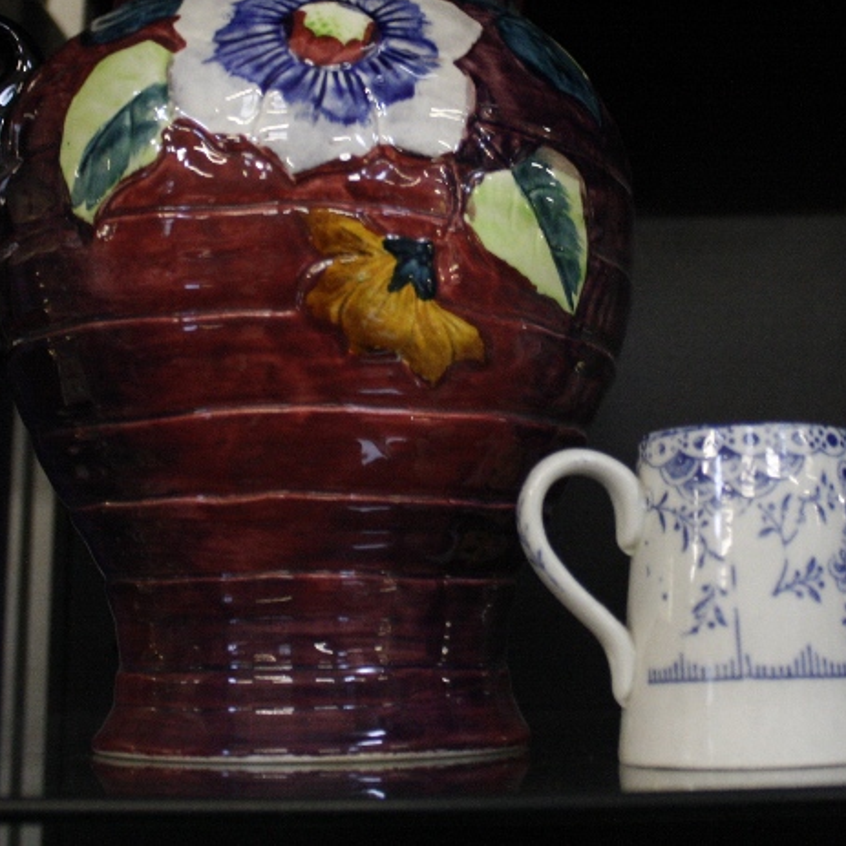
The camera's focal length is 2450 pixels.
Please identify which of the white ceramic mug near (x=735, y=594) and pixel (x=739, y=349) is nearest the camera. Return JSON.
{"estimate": "white ceramic mug near (x=735, y=594)"}
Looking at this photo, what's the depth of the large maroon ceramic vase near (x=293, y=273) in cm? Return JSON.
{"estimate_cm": 63.3}
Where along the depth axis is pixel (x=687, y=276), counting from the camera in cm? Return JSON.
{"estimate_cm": 90.0}
